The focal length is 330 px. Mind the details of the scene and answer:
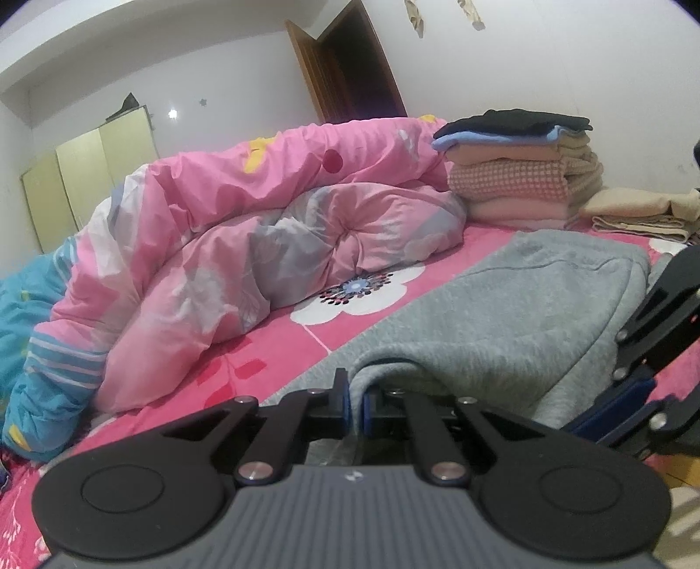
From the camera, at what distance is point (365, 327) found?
433 mm

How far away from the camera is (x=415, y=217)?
0.559m

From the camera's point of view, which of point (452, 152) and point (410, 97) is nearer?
point (452, 152)

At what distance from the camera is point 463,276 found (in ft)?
1.167

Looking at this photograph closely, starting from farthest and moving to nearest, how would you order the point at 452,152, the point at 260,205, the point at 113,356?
the point at 452,152
the point at 260,205
the point at 113,356

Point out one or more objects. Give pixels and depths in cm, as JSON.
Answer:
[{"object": "pink sheet", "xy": [306, 345], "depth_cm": 44.3}, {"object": "bunched-up pink duvet", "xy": [262, 228], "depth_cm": 51.8}, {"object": "grey sweatshirt", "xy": [502, 328], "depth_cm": 27.2}]

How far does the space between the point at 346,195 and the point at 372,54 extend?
2083 mm

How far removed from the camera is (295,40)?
5.878ft

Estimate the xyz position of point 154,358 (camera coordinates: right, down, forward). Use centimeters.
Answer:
(-28.5, 8.6, 40.3)

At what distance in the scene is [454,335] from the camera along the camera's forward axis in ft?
0.946

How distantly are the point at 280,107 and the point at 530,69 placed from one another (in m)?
2.004

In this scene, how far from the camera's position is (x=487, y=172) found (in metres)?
0.589

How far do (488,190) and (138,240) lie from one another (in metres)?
0.656

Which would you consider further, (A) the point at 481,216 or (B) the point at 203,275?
(A) the point at 481,216

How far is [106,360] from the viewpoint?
0.395 metres

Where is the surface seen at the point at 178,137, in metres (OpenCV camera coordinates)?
(-1.351, -1.258, 2.049)

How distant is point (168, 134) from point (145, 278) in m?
2.287

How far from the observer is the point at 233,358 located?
1.540ft
